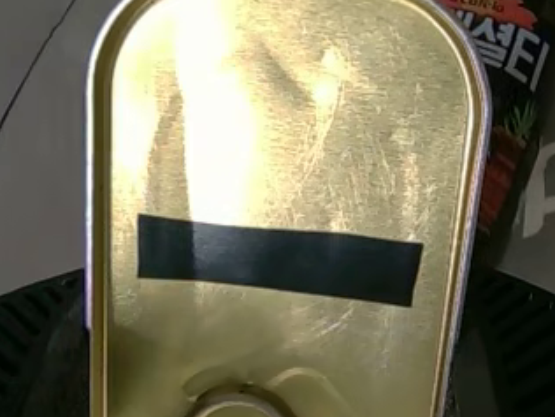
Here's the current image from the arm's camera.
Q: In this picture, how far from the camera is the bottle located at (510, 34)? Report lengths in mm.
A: 223 mm
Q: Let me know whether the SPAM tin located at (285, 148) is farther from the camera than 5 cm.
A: yep
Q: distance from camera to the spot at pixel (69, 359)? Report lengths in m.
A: 0.096 m
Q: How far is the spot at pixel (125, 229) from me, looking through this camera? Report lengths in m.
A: 0.101 m
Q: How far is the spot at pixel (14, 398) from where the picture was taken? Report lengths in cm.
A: 8.6 cm
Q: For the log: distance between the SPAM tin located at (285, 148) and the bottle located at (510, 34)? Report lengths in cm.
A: 15.5 cm
